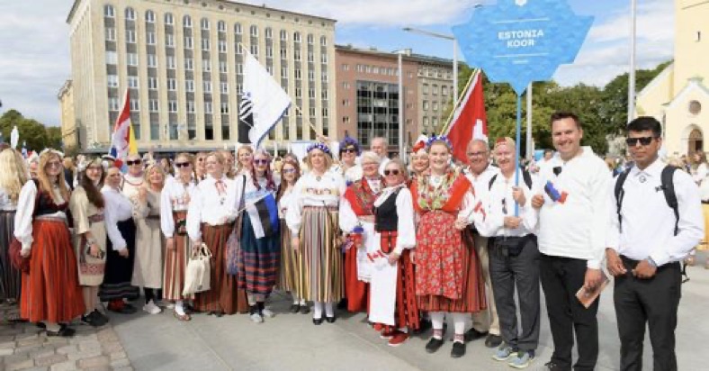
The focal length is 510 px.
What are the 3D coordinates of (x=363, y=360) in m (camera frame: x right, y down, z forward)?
(0.08, 1.56, 4.52)

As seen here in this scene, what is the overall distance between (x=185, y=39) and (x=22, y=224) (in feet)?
187

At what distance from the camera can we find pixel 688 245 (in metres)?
3.17

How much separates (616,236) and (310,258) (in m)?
3.18

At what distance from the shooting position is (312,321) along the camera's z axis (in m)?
5.71

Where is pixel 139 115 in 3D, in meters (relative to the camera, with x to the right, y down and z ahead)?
(-23.01, -7.45, 54.31)

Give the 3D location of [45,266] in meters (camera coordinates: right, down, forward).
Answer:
(-3.15, 0.83, 5.19)

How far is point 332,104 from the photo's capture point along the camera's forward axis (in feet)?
226

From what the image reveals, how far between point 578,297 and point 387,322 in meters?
1.84

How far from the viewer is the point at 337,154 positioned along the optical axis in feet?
25.4

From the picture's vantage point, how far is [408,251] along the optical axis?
4.79 m

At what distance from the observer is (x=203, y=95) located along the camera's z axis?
193 ft

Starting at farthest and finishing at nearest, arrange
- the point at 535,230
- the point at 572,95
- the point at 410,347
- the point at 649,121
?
the point at 572,95 → the point at 410,347 → the point at 535,230 → the point at 649,121

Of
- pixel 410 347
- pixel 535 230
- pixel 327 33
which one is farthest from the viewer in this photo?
pixel 327 33

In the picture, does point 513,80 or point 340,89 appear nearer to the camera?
point 513,80

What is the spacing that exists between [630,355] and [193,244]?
4382mm

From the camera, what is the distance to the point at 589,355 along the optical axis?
12.5ft

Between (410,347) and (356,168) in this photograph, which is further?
(356,168)

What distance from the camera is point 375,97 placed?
254ft

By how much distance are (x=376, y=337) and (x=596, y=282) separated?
7.67 feet

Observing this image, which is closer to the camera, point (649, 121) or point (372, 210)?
point (649, 121)

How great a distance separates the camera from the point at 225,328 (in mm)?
5516

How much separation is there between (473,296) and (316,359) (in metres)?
1.52
